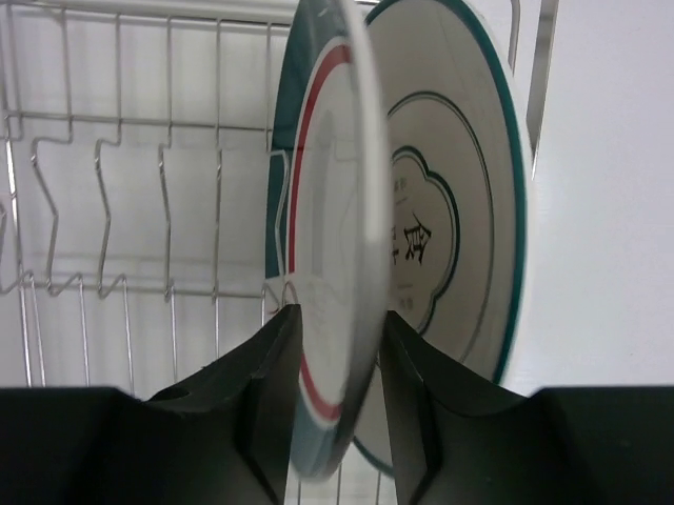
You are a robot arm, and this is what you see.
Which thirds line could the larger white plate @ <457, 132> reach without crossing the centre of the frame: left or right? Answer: Right
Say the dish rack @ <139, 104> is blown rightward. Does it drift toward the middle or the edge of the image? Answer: The middle
